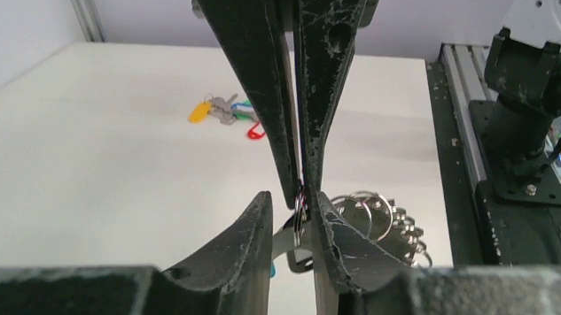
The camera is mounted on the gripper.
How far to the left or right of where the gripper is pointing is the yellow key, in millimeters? Left: 133 mm.
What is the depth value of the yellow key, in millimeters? 564 mm.
